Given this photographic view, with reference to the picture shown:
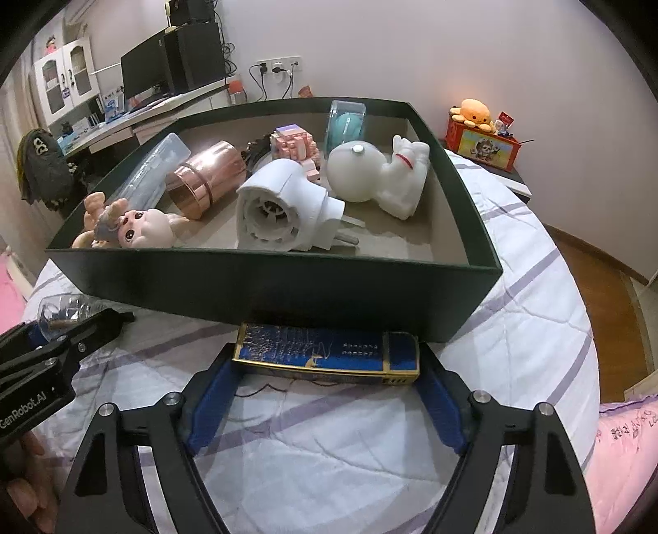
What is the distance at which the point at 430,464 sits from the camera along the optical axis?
79 millimetres

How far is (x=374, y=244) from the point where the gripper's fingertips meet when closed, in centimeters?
7.1

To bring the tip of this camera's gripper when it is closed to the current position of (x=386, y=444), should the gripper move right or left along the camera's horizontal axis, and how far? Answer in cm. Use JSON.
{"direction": "right", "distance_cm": 2.4}

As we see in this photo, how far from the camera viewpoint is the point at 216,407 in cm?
7.9

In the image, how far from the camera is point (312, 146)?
0.498 feet

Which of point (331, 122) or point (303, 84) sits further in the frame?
point (303, 84)

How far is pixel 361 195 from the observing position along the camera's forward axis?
0.518 ft

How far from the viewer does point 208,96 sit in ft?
2.83

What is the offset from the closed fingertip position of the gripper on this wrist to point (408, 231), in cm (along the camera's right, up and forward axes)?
(5.4, 7.0, 3.0)

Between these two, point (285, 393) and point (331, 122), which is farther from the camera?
point (331, 122)

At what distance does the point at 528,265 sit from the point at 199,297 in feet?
0.67

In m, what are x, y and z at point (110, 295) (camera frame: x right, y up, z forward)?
(-0.146, -0.010, 0.127)

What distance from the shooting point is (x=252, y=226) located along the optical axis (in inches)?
5.24

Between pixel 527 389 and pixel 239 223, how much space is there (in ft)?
0.59

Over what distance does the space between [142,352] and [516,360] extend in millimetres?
207

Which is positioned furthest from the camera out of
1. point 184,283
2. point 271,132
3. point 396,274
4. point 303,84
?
point 303,84

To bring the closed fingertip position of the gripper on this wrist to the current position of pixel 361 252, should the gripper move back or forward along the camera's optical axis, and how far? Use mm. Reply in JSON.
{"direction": "forward", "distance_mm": 21}

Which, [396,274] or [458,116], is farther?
[458,116]

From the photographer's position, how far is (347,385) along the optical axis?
10.5cm

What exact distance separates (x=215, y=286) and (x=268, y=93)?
1.41 m

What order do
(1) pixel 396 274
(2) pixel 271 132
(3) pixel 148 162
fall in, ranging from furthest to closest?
(2) pixel 271 132 > (3) pixel 148 162 > (1) pixel 396 274

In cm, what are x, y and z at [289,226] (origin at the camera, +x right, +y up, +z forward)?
(-1.8, 2.9, 12.9)

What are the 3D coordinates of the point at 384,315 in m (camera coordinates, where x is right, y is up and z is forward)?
(0.024, -0.013, 0.097)

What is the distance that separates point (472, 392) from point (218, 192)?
19.4 centimetres

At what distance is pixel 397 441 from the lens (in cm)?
8.7

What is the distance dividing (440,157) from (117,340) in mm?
232

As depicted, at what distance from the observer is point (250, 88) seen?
1.03m
